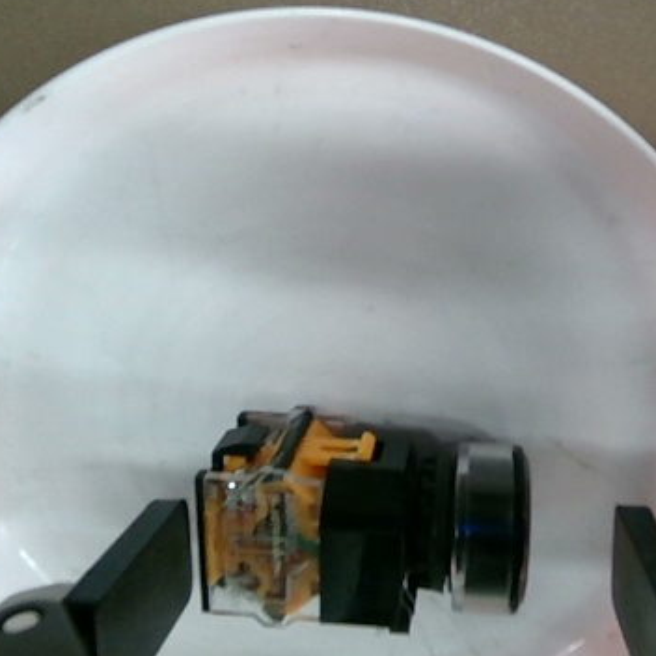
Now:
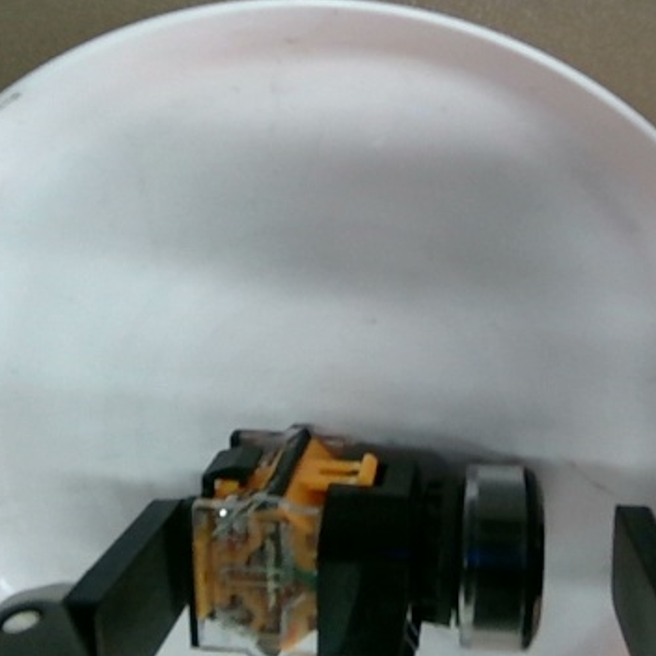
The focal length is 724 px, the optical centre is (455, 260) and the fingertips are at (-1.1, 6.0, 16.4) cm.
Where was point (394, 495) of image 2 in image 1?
[391, 470]
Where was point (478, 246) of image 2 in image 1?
[469, 239]
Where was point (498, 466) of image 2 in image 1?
[488, 445]
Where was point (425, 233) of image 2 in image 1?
[420, 227]
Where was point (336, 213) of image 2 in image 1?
[336, 208]
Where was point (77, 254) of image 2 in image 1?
[94, 247]
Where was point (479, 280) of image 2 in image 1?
[470, 271]
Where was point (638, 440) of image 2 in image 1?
[619, 421]
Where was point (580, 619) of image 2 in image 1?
[567, 592]
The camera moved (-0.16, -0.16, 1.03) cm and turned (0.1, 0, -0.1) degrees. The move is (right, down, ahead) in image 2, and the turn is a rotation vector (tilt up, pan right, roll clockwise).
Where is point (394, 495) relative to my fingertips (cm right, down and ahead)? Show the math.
In image 1: (391, 470)
Lens distortion: small
Corrected for the turn = (391, 470) rotated by (-0.1, 0, 0.1) degrees = (391, 471)
Shift in y = 471 - 495 = -24 px
Pixels from centre = 471 - 260 = 211 px
Depth = (focal length * move down - pixels from centre * move ahead) / shift = (724 * (-0.16) - 211 * 1.03) / (-24) = (-115.84 - 217.33) / (-24) = -333.17 / (-24) = 13.9 cm
Right of the camera = (x - centre x) * depth / focal length = (394 - 455) * 13.9 / 724 = -1.2 cm
Down from the camera = (y - centre y) * depth / focal length = (495 - 260) * 13.9 / 724 = 4.5 cm
From the fingertips = (right, down, depth) - fingertips = (-1.2, 4.5, 13.9) - (-1.1, 6.0, 16.4) = (-0.1, -1.5, -2.5) cm
Between the fingers? maybe
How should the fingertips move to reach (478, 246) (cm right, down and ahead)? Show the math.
In image 1: (469, 239)
Lens distortion: small, but the point shifts too little to triangulate reliably
Depth by eye ~ 14.7 cm
Right of the camera = (x - centre x) * depth / focal length = (478 - 455) * 14.7 / 724 = 0.5 cm
Down from the camera = (y - centre y) * depth / focal length = (246 - 260) * 14.7 / 724 = -0.3 cm
From the fingertips = (right, down, depth) - fingertips = (0.5, -0.3, 14.7) - (-1.1, 6.0, 16.4) = (1.6, -6.3, -1.7) cm
Between the fingers? no
